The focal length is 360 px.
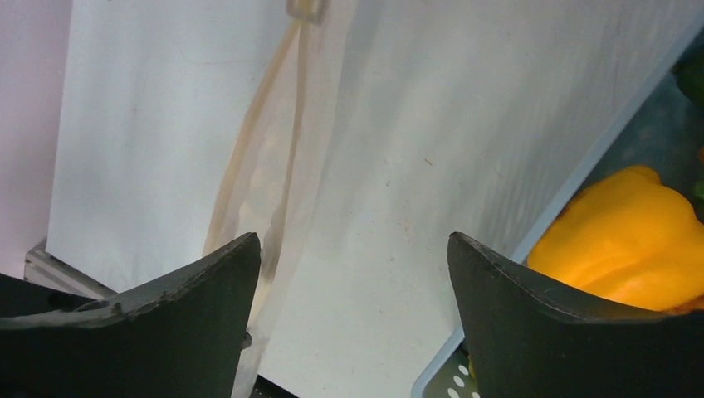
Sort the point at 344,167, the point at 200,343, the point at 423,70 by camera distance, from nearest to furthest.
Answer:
the point at 200,343 < the point at 423,70 < the point at 344,167

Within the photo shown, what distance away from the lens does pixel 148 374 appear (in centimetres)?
7.0

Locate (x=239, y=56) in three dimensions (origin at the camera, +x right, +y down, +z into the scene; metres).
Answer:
(-0.119, -0.148, 0.365)

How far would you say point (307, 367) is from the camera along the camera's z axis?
335mm

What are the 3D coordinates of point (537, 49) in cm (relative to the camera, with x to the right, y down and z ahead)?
(12.7, -10.6, 24.7)

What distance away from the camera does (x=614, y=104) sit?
8.98 inches

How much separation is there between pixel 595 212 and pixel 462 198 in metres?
0.10

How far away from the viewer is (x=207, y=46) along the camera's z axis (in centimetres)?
38.5

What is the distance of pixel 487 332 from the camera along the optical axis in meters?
0.11

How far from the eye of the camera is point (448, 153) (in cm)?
27.5

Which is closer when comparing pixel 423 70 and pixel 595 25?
pixel 595 25

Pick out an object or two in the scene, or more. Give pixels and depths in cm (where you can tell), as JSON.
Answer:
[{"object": "yellow pepper", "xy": [631, 248], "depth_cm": 16.8}, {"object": "small slider", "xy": [306, 8]}]

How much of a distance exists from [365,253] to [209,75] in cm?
25.7

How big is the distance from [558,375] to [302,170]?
0.933 ft

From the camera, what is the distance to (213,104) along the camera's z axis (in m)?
0.38

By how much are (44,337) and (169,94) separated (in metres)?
0.43

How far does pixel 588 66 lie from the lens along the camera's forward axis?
0.23 meters

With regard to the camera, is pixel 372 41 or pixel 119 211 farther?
pixel 119 211
